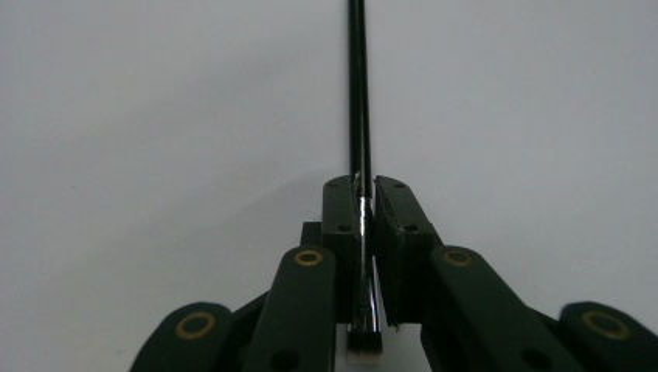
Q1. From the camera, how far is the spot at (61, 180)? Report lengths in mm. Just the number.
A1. 115

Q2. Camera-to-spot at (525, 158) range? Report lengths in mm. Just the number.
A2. 124

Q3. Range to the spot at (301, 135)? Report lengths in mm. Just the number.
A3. 125

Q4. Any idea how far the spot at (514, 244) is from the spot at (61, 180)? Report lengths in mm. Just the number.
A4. 156

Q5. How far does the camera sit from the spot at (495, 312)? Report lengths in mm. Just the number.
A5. 55

